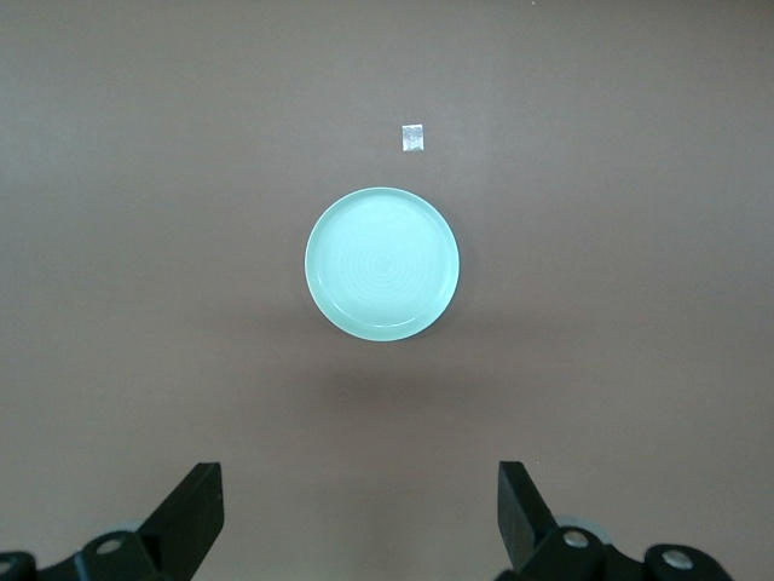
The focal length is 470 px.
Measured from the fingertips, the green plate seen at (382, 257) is 418 millimeters away.
